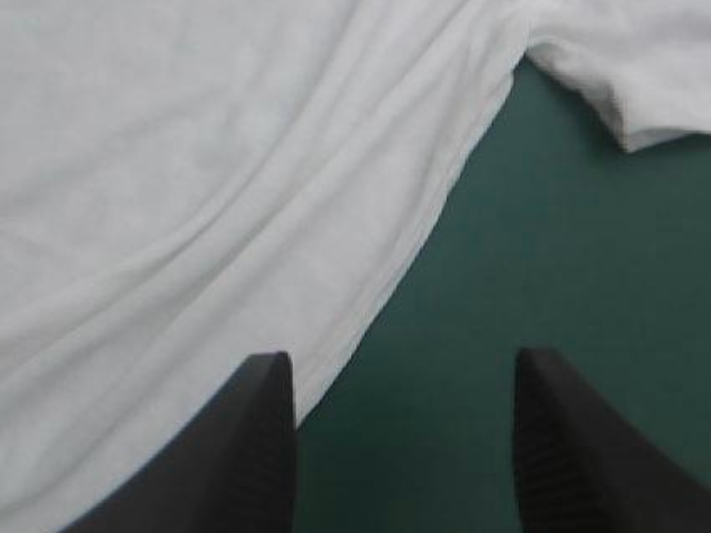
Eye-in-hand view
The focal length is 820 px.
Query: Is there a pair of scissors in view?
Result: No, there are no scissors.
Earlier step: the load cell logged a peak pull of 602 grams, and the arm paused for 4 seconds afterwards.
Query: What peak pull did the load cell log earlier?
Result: The load cell logged a peak pull of 602 grams.
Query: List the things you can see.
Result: White fabric, dark green surface, two dark gripper fingers
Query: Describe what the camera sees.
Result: A piece of white fabric with soft folds, possibly a garment, lies across a plain dark green surface. It fills the upper left of the view and reaches to the top right. Two dark gripper fingers show at the bottom edge, out of focus.
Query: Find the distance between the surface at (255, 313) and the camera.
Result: 31.2 cm
